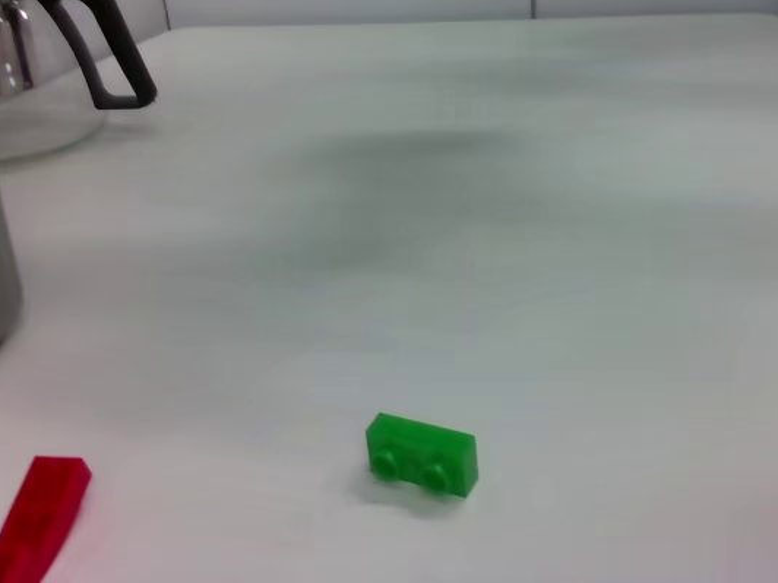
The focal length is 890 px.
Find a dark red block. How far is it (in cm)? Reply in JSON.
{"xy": [46, 509], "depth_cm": 24.6}
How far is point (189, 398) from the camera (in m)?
0.31
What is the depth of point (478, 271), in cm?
38.0
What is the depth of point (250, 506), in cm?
25.8
